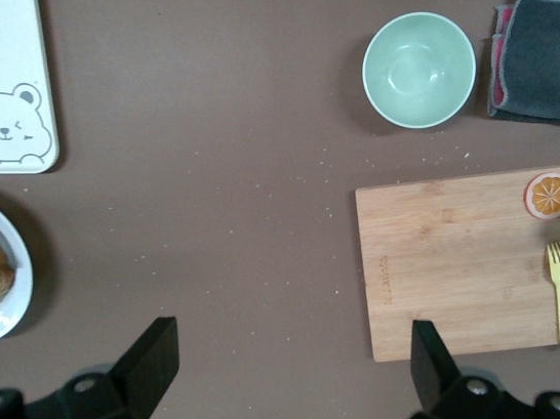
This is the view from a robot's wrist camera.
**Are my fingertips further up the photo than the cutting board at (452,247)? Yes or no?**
No.

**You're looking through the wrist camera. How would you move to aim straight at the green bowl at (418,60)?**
It needs 12.2 centimeters to the right and 16.7 centimeters up.

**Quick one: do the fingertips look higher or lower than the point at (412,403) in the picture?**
The fingertips are higher in the picture.

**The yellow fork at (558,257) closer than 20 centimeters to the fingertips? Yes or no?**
no

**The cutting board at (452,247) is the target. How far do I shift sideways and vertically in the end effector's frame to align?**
To line the gripper up with the cutting board at (452,247) in its own frame, it should move 17.5 centimeters to the right and 5.7 centimeters down.

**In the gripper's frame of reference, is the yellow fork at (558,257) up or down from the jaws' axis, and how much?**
In the gripper's own frame, the vertical correction needed to align with the yellow fork at (558,257) is 6.7 centimeters down.

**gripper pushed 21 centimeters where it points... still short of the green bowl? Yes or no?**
yes

